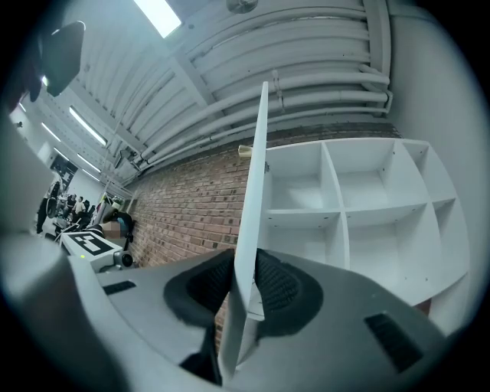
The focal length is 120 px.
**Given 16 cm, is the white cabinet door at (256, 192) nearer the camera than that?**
Yes.

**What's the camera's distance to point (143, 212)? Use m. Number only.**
1.406

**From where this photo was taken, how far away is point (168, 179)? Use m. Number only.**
1.500

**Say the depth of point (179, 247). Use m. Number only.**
0.841

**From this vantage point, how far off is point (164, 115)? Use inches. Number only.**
52.1

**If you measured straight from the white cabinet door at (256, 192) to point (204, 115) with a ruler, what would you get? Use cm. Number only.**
121.3

